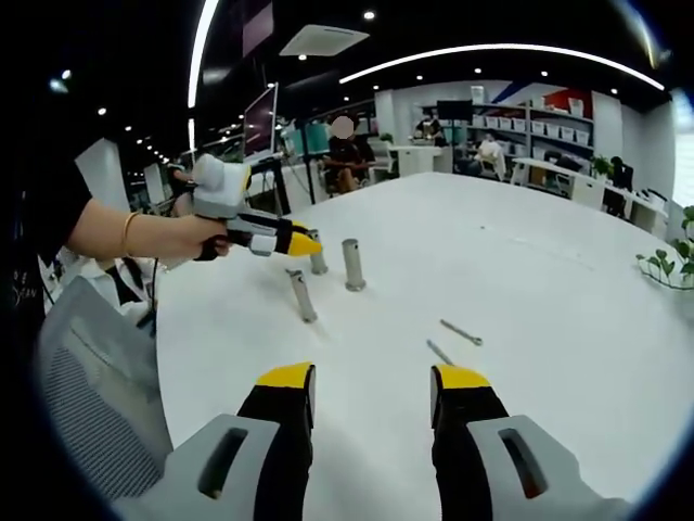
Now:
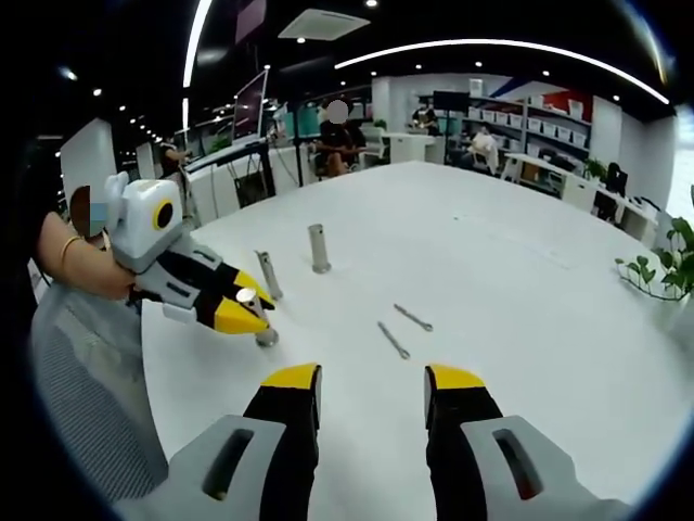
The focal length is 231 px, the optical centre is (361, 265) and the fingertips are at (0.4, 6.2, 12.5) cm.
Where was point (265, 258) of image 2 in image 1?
[298, 278]
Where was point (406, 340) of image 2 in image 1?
[456, 356]
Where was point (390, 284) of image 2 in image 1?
[425, 298]
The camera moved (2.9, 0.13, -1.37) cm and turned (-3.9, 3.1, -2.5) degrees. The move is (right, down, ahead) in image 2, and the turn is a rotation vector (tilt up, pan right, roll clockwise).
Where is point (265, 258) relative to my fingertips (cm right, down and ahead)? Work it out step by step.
Match in image 1: (298, 278)
Lens distortion: too large to triangulate
Depth: about 23.8 cm
Right of the camera: about -10.6 cm
Down from the camera: about -0.7 cm
Offset = (right, down, depth) - fingertips = (-10.6, -0.7, 23.8) - (0.4, 6.2, 12.5) = (-11.0, -6.9, 11.3) cm
Between the fingers? no
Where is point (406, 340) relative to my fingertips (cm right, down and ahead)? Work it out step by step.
Match in image 1: (456, 356)
Lens distortion: too large to triangulate
Depth: about 21.5 cm
Right of the camera: about 4.4 cm
Down from the camera: about 7.4 cm
Offset = (right, down, depth) - fingertips = (4.4, 7.4, 21.5) - (0.4, 6.2, 12.5) = (4.0, 1.2, 9.0) cm
Between the fingers? no
